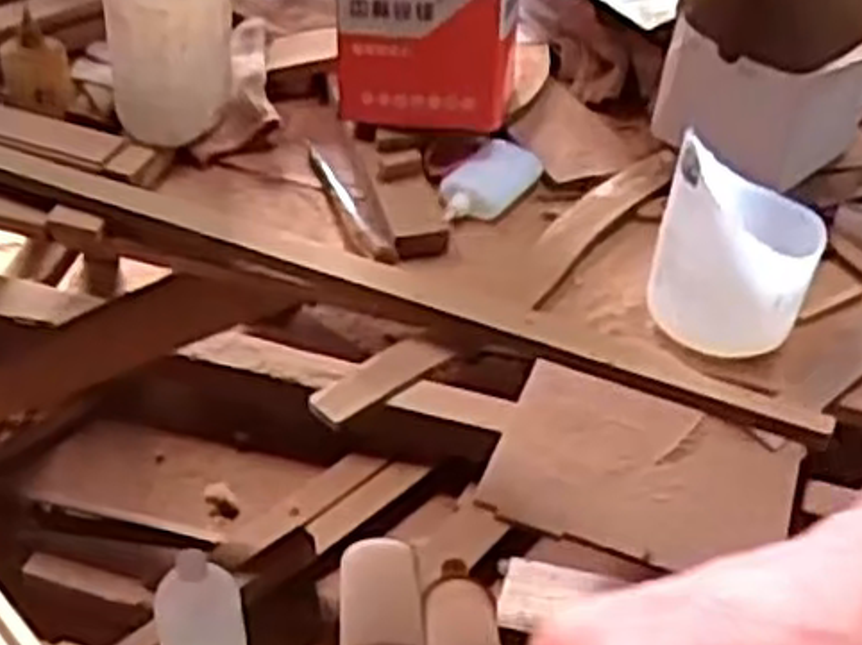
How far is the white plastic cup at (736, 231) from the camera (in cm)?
76.2
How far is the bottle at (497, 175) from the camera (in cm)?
88.6
